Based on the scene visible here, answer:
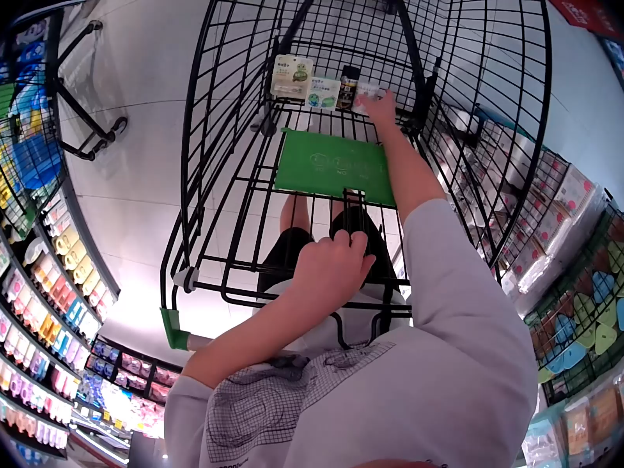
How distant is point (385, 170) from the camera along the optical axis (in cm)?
41.6

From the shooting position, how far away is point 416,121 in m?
0.573

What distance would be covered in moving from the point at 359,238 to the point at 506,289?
1.526 ft

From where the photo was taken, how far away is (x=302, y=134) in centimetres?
44.3

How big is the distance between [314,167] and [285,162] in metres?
0.050

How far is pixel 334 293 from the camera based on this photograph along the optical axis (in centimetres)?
25.1

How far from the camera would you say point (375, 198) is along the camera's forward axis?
1.260 ft

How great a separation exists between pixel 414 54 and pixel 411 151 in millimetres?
425

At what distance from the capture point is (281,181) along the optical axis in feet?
1.237

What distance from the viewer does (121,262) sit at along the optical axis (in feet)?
5.451

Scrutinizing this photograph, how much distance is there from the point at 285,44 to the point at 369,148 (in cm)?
36.2

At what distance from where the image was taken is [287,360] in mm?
260

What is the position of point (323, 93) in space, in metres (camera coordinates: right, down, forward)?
(0.025, -0.317, 0.472)

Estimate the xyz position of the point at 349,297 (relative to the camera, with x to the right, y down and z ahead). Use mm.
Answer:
(43, 74, 270)

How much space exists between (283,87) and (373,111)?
0.761ft

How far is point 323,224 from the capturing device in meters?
0.713

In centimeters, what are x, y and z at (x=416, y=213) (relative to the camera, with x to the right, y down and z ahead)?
(13.5, -2.7, 28.9)
